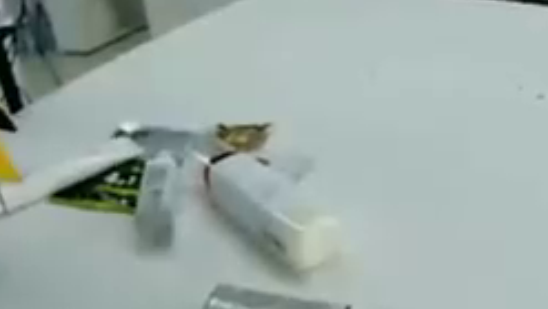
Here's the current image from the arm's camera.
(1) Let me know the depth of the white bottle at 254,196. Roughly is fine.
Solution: It's about 34 cm away.
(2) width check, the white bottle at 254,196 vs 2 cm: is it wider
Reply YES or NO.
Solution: YES
